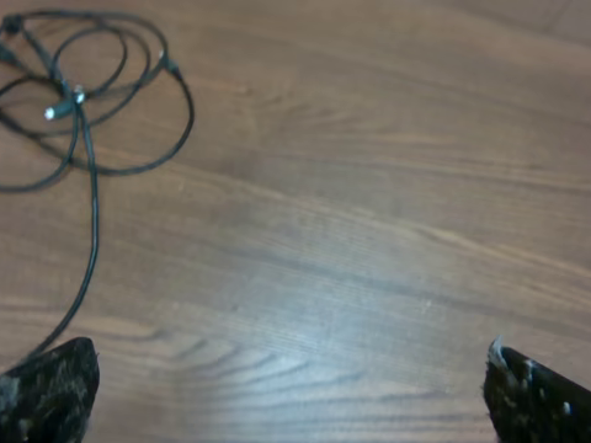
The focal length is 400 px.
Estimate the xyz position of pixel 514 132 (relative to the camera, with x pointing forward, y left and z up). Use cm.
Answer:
(50.3, -27.7, 11.3)

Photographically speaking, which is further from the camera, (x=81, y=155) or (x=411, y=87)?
(x=411, y=87)

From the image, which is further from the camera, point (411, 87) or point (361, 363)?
point (411, 87)

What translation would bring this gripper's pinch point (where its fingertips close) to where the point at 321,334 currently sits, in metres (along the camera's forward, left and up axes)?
(0.271, -0.025, -0.069)

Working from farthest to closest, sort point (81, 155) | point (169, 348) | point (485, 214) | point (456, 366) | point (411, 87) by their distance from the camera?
1. point (411, 87)
2. point (485, 214)
3. point (81, 155)
4. point (456, 366)
5. point (169, 348)

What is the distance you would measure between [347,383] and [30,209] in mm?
331

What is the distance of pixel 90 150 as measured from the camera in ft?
1.316

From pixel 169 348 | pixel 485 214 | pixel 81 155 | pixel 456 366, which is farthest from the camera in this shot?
pixel 485 214

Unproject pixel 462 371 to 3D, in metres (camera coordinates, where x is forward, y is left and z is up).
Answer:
(0.372, -0.157, -0.140)

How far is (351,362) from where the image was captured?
360 millimetres

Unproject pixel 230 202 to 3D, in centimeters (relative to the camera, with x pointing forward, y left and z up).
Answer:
(40.5, 6.5, 1.9)

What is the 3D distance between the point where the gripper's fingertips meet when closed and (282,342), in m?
0.273

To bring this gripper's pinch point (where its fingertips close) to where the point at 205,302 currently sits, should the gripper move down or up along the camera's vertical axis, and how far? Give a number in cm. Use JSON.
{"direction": "down", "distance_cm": 3.9}

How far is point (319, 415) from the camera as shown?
0.339 meters

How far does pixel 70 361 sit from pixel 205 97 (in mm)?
408

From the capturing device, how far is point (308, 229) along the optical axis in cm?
40.5

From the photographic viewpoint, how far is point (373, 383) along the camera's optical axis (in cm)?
35.5

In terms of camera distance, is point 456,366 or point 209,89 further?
point 209,89

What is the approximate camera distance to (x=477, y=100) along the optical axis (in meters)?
0.515

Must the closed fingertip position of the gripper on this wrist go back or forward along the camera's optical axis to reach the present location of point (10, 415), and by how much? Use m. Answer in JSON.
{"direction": "back", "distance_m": 0.028}

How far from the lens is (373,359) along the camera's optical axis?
14.33 inches

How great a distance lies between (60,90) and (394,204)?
0.379 metres

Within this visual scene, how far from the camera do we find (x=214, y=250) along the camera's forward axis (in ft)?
1.254

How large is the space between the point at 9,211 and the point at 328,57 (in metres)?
0.389

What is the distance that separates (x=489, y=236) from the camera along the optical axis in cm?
43.5

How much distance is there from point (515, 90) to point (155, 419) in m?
0.571

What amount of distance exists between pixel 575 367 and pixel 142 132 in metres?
0.501
